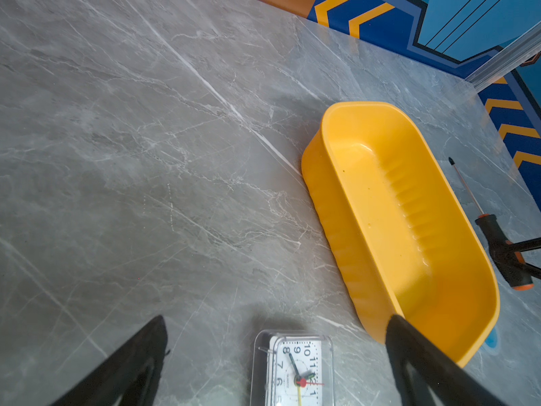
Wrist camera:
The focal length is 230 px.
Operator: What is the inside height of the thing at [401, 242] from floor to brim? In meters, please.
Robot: 0.064 m
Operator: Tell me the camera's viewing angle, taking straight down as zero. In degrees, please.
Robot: 31 deg
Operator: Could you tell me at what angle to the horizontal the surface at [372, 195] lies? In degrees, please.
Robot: 0 deg
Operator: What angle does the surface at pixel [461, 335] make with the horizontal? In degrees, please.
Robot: 84 deg
